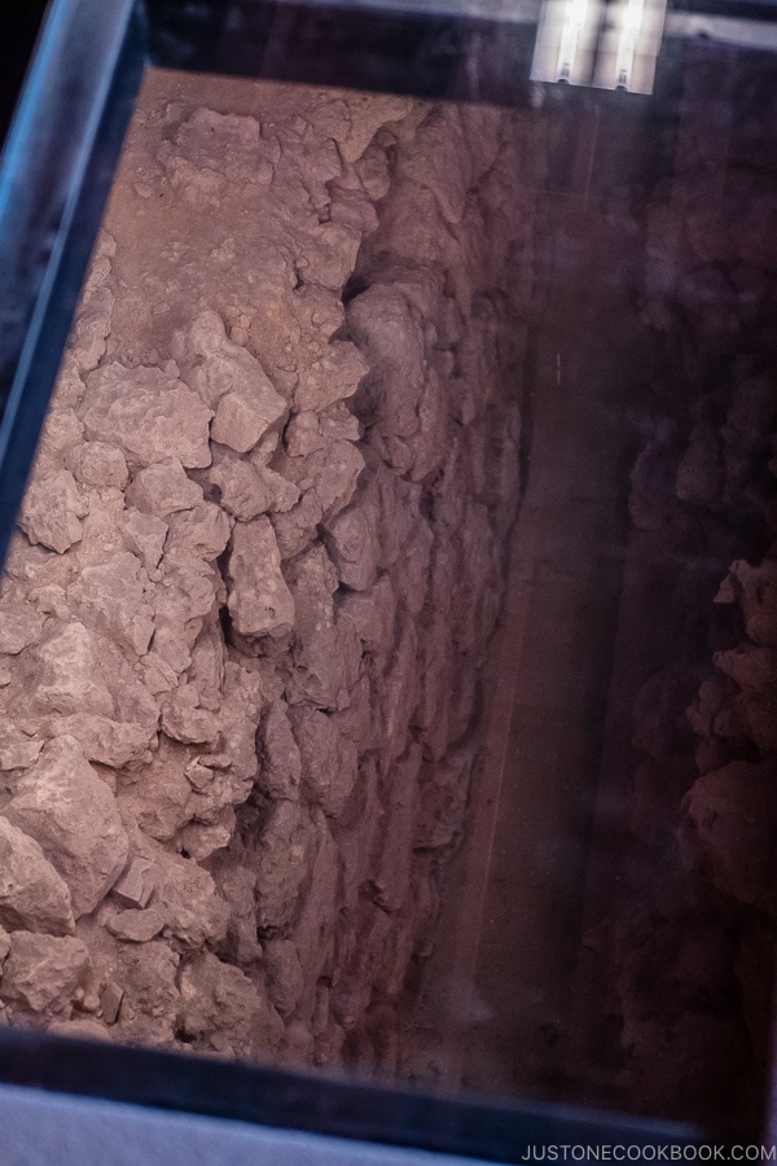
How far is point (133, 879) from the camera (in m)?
1.86
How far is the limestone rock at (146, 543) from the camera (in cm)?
208.2
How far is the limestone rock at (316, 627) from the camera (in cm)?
239.8
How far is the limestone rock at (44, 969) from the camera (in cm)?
164.7
